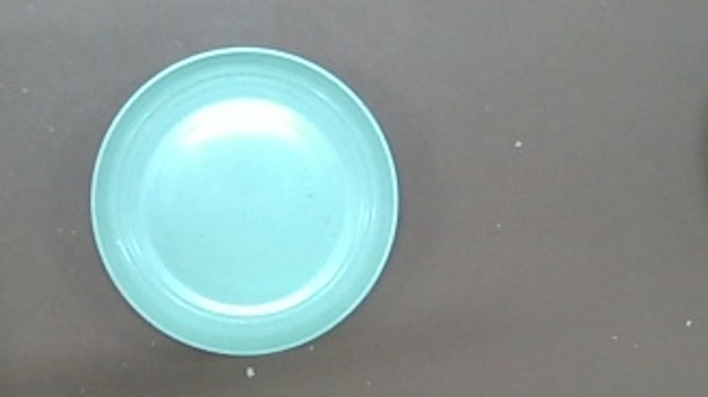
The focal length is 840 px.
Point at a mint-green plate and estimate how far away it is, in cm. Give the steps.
Pixel: (242, 182)
Edge pixels: (137, 93), (353, 310)
Span in pixels = sqrt((353 - 137)^2 + (310 - 93)^2) = 306 px
Real span ≈ 19.9 cm
Depth = focal length * real span / span in pixels = 840 * 19.9 / 306 = 54.6 cm
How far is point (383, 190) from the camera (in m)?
0.549
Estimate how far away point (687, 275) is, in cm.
58.6
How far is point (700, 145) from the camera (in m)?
0.572
